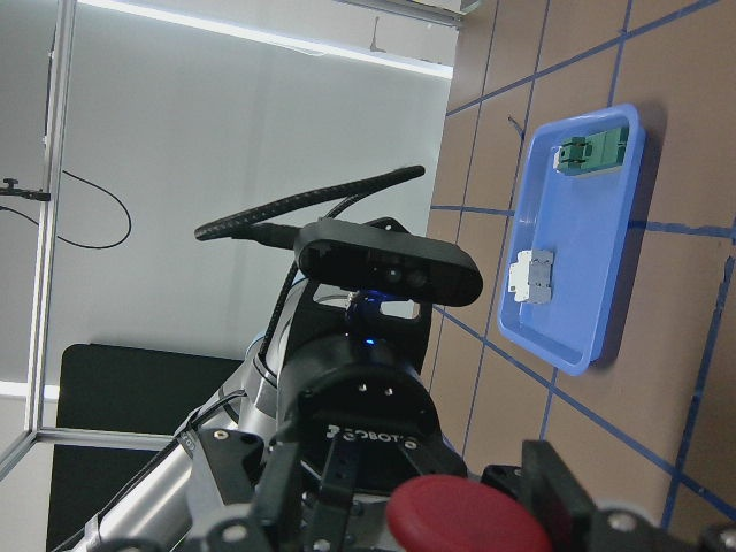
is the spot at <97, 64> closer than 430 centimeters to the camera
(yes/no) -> Yes
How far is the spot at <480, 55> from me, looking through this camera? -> Estimated at 118 centimeters.
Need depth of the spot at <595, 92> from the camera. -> It's about 73 centimeters away.
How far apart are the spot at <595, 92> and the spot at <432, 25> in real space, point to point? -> About 84 centimeters apart.
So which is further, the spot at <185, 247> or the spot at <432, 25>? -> The spot at <185, 247>, by depth.
